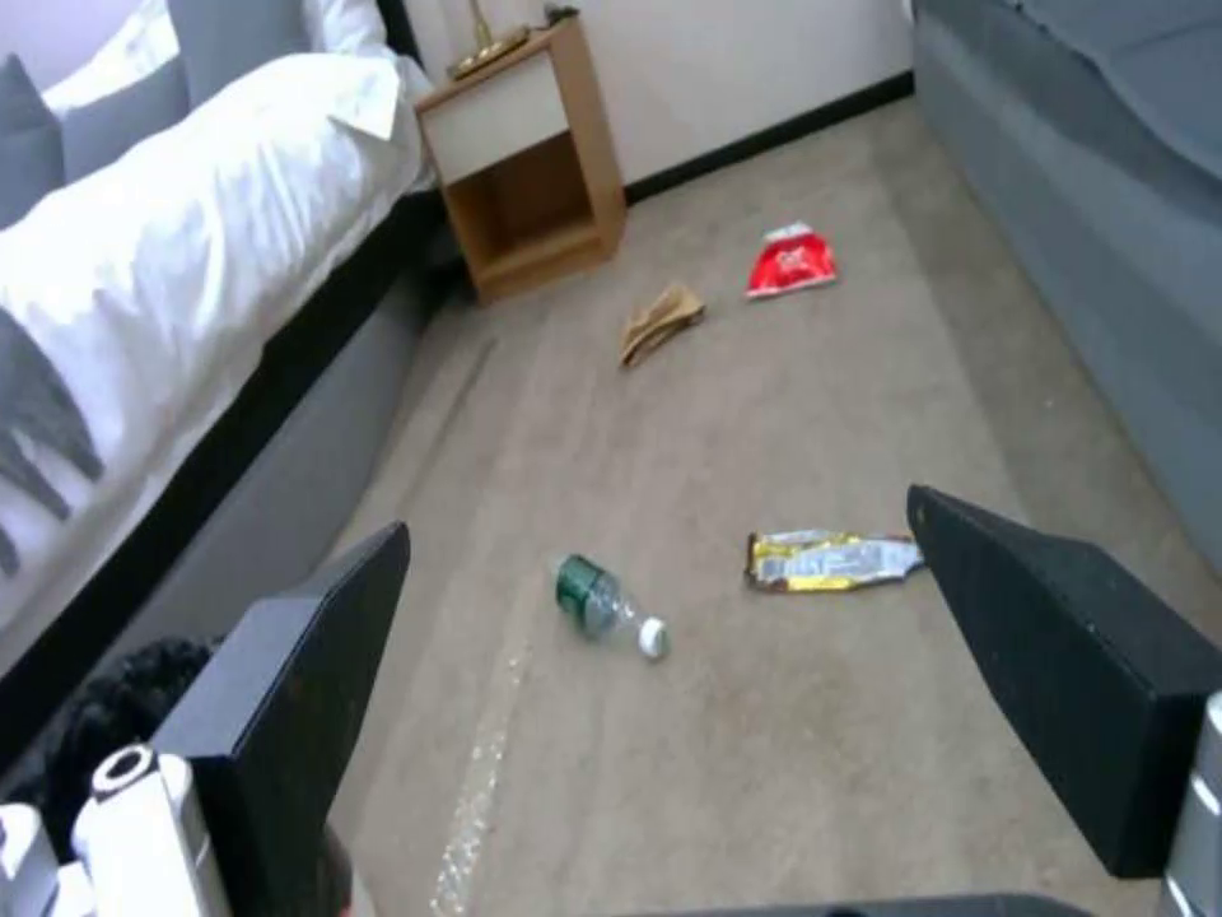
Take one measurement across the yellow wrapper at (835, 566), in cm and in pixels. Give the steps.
True size ≈ 6.3 cm
Endpoints: (835, 533), (835, 591)
Size in the image = 591 - 533 = 58 px
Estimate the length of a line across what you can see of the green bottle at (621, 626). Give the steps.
True size ≈ 15.0 cm
Endpoints: (558, 567), (656, 659)
Size in the image = sqrt((656 - 558)^2 + (659 - 567)^2) = 134 px
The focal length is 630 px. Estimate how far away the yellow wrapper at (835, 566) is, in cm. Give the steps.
Distance = focal length * true size / size in the image = 630 * 6.3 / 58 = 68.4 cm
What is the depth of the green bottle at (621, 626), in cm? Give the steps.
Distance = focal length * true size / size in the image = 630 * 15.0 / 134 = 70.5 cm
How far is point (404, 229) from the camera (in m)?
1.638
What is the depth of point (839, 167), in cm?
150.7
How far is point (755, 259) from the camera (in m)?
1.335
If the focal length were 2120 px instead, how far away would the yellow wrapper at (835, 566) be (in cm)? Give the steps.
Distance = focal length * true size / size in the image = 2120 * 6.3 / 58 = 230.3 cm
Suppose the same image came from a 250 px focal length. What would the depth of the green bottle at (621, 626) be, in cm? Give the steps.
Distance = focal length * true size / size in the image = 250 * 15.0 / 134 = 28.0 cm
